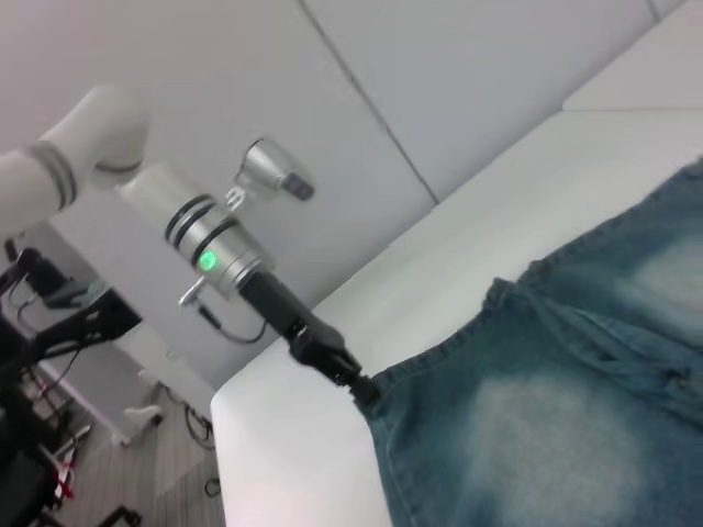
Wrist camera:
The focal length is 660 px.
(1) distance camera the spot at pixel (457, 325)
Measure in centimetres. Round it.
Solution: about 61 centimetres
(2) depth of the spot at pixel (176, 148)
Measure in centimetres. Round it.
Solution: about 79 centimetres
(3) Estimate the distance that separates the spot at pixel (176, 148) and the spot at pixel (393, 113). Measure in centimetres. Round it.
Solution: about 28 centimetres
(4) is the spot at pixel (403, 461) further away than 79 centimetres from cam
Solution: no
